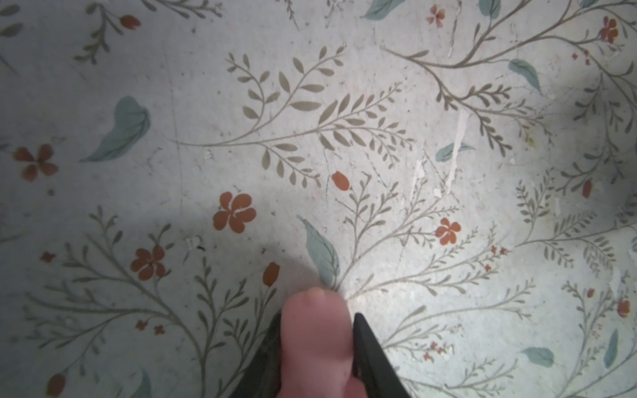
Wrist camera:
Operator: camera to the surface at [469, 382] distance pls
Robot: 0.120 metres
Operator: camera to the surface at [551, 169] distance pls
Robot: 0.130 metres
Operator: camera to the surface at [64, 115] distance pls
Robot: 0.080 metres
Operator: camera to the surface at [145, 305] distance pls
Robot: 0.087 metres
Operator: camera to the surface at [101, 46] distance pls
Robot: 0.082 metres
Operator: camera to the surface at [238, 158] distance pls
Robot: 0.093 metres
